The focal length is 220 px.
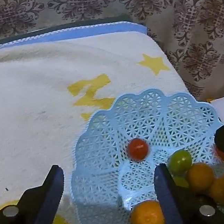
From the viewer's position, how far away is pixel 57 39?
0.39 meters

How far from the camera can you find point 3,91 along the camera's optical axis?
1.053 feet

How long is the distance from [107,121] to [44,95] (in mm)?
121

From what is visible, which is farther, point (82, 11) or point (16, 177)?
point (82, 11)

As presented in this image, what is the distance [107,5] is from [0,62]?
263 mm

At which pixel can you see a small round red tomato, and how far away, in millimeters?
[138,148], 257 millimeters

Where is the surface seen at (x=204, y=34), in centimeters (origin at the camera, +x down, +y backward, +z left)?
(-20.4, -49.9, -24.1)

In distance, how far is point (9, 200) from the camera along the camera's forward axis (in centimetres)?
23.2

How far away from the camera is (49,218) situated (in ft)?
0.30

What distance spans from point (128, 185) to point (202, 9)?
448mm

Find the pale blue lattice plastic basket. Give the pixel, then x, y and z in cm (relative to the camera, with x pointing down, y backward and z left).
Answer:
(160,114), at (0.4, -27.7, -6.3)

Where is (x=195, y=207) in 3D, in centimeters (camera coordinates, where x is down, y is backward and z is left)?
(3.9, -7.7, -3.5)

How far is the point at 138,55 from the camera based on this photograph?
372mm

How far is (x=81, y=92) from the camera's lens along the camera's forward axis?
0.31 metres

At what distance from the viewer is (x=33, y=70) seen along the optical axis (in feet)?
1.13

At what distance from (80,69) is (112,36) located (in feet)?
0.36

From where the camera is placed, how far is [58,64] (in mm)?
346

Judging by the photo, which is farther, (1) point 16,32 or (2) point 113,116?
(1) point 16,32

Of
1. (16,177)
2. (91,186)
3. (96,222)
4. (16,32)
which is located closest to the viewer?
(96,222)
